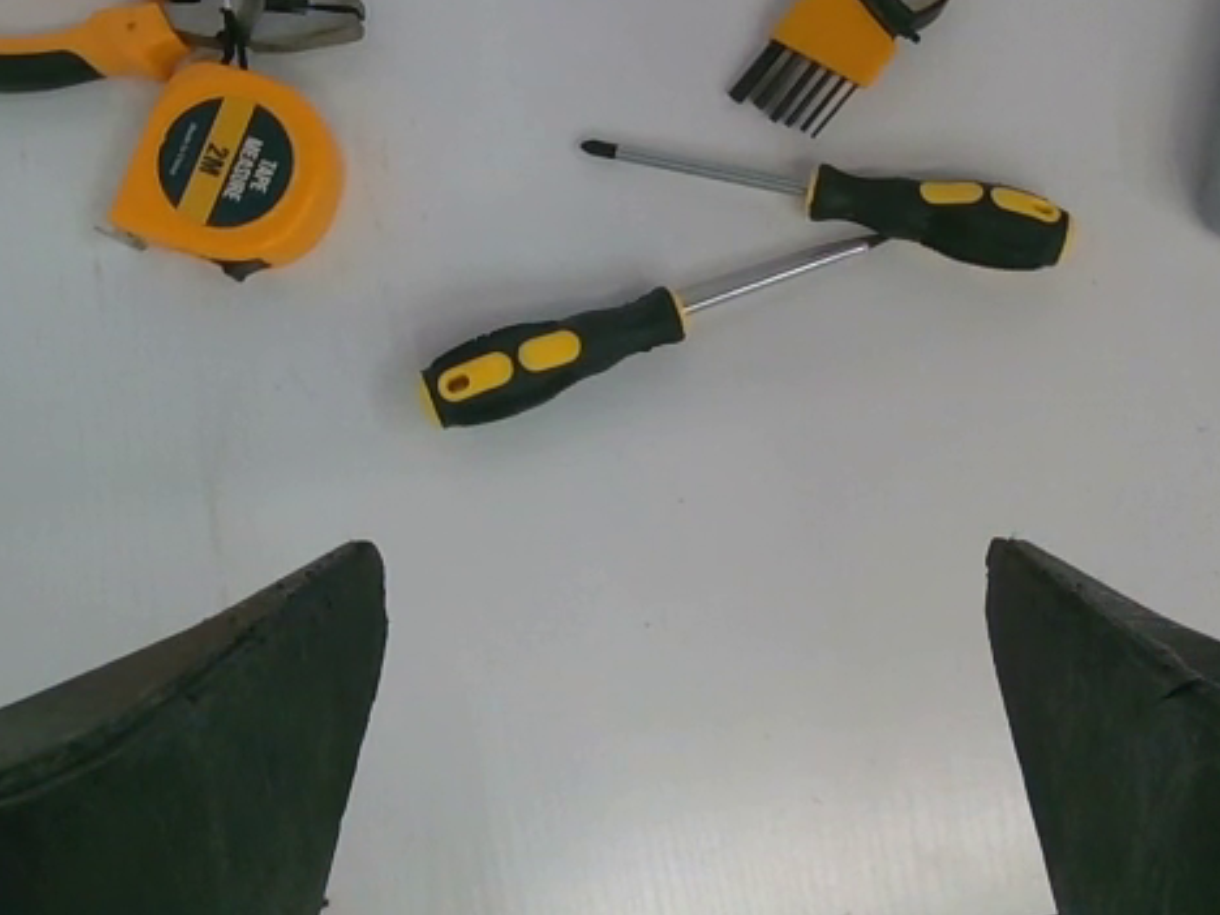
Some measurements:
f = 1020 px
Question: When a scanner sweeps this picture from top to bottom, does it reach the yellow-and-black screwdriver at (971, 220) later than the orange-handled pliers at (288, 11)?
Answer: yes

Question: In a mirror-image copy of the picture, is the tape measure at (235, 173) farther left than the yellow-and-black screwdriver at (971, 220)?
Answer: no

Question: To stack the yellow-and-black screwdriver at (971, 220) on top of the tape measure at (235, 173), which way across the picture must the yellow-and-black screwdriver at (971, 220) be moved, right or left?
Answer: left

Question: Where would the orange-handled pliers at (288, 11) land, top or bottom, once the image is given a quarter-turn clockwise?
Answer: top

